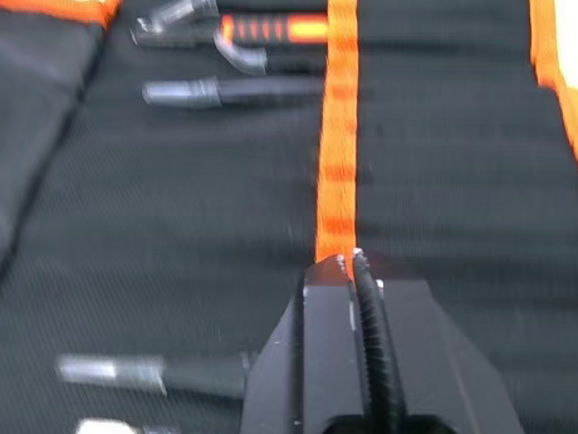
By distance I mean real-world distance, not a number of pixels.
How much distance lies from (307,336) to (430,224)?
0.073 metres

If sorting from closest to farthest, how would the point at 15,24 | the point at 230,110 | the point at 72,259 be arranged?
the point at 72,259
the point at 230,110
the point at 15,24

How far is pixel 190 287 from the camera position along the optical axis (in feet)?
0.423

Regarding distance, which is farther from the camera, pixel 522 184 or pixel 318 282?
pixel 522 184

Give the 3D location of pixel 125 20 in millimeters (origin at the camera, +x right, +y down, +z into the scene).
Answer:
(-66, -79, 199)

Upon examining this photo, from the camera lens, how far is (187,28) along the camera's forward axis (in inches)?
7.32

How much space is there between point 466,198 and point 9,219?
0.436ft

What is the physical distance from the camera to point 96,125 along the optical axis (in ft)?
0.557

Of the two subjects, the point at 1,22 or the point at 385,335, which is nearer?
the point at 385,335

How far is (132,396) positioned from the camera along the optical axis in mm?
114

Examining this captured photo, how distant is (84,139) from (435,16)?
5.17 inches

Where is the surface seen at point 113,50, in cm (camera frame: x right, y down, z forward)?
(-6.8, -6.5, 19.3)

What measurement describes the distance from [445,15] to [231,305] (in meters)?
0.132

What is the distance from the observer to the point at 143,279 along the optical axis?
0.131m

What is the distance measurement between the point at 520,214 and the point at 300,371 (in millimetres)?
92

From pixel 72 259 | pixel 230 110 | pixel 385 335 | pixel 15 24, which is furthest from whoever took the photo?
pixel 15 24

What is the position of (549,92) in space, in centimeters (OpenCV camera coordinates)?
(8.7, -4.2, 16.1)

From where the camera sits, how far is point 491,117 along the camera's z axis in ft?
0.511

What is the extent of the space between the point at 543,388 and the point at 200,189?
102mm

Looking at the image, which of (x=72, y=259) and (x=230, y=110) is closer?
(x=72, y=259)

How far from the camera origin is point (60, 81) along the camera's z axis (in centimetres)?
17.8

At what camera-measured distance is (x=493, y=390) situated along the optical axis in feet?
0.198

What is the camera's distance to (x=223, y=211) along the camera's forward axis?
5.40 inches
